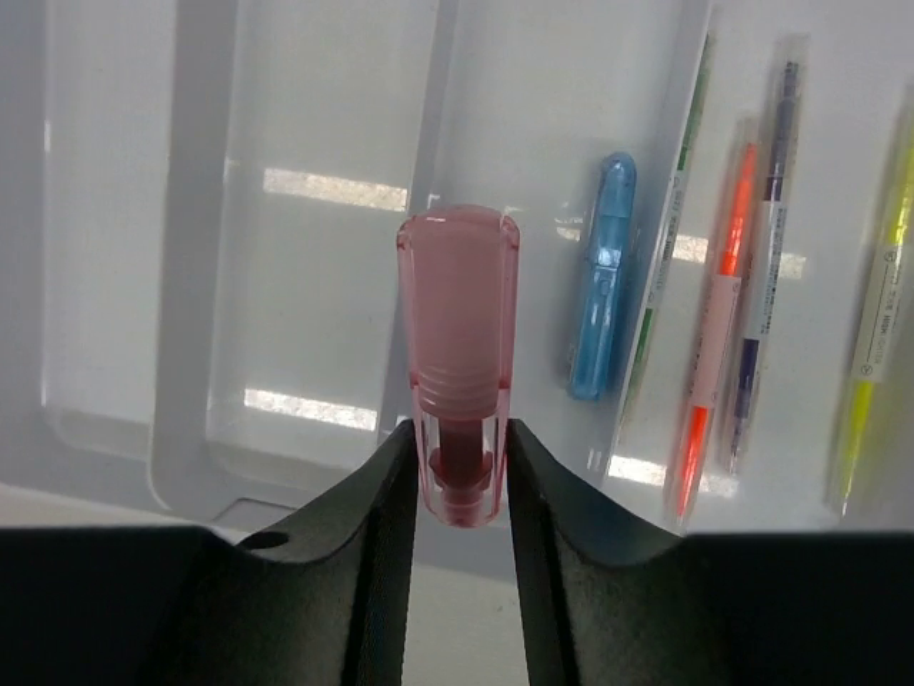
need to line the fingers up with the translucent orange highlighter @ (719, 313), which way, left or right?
For the translucent orange highlighter @ (719, 313), it's right.
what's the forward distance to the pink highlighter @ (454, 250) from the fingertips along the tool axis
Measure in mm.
9 mm from the fingertips.
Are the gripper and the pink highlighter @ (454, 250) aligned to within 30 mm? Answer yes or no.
No.
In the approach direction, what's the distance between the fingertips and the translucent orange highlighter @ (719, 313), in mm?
That'd be 58 mm.
